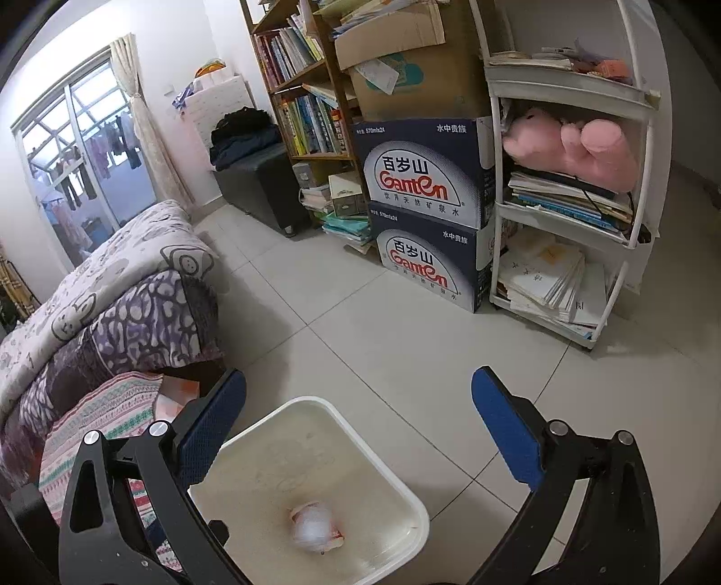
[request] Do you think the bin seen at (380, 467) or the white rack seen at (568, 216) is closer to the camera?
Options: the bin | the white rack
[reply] the bin
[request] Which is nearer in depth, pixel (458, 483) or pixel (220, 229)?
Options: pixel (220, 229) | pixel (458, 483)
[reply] pixel (458, 483)
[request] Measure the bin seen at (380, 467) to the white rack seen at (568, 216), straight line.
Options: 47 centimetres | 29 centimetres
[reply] 47 centimetres
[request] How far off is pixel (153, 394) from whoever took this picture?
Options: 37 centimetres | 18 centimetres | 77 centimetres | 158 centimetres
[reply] 37 centimetres
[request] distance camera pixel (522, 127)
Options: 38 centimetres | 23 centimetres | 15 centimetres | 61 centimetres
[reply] 38 centimetres
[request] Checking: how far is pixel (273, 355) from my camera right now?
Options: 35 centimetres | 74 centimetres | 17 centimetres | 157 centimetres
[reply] 74 centimetres
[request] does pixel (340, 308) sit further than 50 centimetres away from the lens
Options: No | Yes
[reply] Yes
